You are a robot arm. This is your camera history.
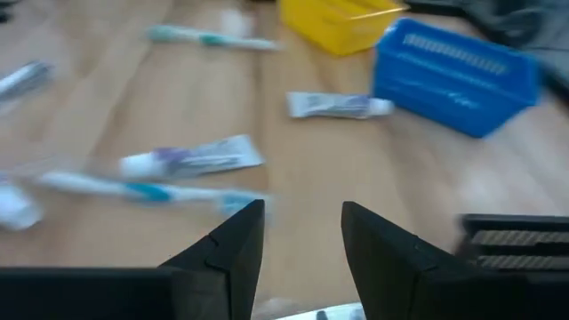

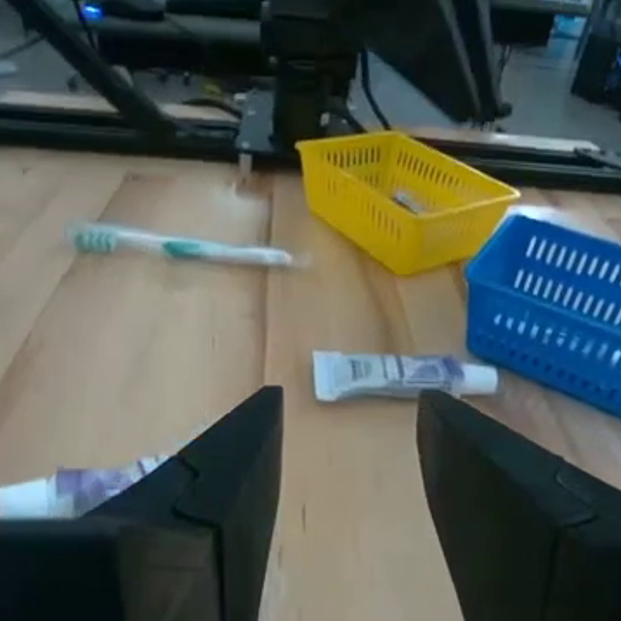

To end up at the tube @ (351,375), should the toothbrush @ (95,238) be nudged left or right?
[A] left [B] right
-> B
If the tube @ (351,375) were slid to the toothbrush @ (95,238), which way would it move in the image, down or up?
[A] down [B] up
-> B
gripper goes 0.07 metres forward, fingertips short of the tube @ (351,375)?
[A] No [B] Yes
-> B
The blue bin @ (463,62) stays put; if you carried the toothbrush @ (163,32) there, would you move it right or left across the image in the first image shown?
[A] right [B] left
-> A
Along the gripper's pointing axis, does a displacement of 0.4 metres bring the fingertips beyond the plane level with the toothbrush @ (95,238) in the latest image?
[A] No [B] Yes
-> B
